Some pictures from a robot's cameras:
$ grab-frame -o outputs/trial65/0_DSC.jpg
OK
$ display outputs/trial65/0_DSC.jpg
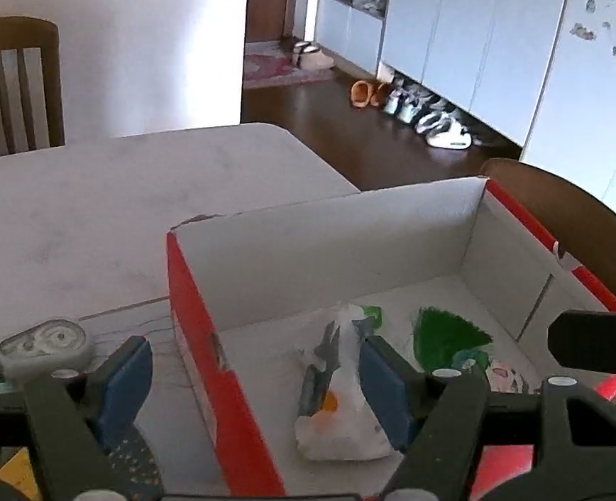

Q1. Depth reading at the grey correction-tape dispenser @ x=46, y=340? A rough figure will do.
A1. 34 cm

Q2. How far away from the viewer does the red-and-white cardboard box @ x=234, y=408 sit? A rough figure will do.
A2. 25 cm

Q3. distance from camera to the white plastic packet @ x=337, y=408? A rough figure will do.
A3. 30 cm

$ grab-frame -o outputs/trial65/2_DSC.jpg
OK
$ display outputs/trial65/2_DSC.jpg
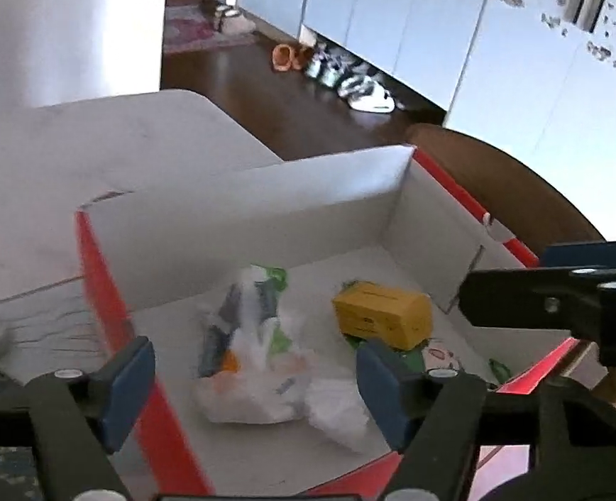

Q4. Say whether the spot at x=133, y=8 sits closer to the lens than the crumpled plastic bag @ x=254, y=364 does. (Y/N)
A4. N

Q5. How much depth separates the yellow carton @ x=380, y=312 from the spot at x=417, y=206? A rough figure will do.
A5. 8 cm

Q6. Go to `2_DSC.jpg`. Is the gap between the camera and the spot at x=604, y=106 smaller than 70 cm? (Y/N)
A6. N

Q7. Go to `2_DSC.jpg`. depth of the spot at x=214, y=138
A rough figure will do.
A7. 55 cm

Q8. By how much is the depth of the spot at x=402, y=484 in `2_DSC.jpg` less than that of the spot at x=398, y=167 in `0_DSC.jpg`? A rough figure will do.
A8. 201 cm

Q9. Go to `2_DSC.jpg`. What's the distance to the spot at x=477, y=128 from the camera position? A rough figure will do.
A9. 188 cm

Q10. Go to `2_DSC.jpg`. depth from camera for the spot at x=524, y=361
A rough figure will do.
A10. 37 cm

